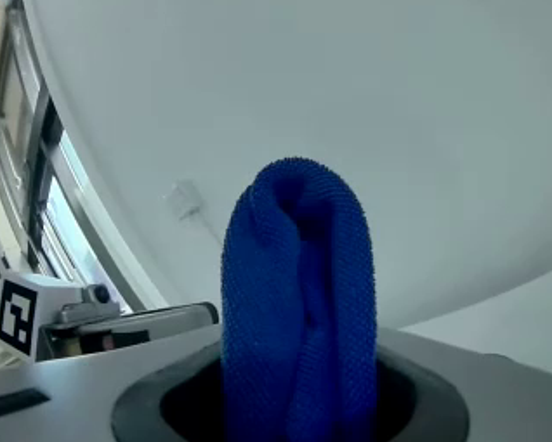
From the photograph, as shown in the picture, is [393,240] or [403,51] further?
[393,240]

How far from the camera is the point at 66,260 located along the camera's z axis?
210.1 centimetres

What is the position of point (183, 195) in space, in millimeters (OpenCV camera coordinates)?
(-253, -68, 693)

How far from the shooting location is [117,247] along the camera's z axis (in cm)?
161.0

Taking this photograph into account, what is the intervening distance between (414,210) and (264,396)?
1.577ft

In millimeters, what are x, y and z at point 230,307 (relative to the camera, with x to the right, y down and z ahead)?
(-14, 25, 76)

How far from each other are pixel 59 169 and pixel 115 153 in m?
1.35

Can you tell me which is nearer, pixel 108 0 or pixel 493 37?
pixel 493 37

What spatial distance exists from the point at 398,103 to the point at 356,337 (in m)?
0.46

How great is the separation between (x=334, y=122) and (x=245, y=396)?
481 mm

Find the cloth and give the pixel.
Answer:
(297, 344)

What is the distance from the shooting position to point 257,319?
0.07m

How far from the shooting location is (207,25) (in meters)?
0.51

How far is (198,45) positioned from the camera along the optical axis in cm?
53.5

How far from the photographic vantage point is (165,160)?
27.76 inches

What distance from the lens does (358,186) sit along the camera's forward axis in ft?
1.63

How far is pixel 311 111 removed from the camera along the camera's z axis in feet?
1.58

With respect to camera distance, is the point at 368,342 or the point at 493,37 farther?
the point at 493,37
